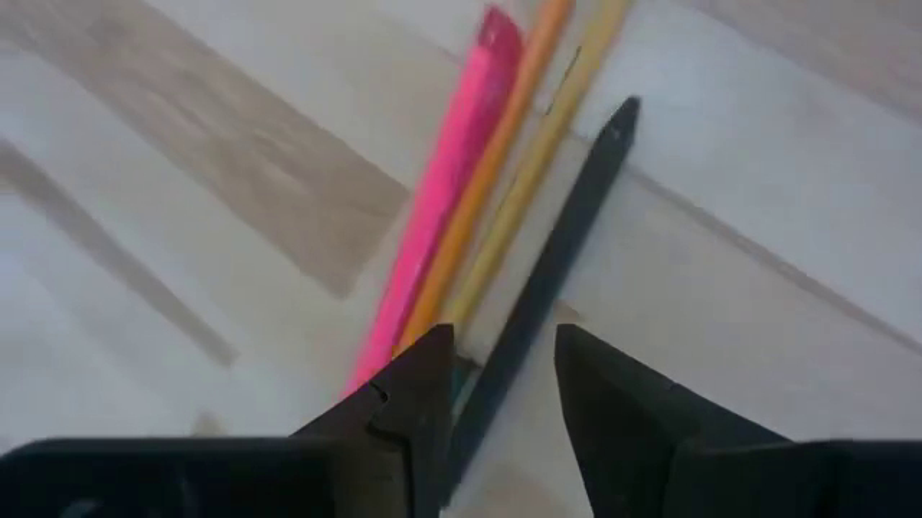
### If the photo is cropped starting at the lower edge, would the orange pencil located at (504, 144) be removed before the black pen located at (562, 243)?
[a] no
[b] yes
[a]

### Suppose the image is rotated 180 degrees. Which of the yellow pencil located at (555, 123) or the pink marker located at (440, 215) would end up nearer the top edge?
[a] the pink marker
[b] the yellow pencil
[a]

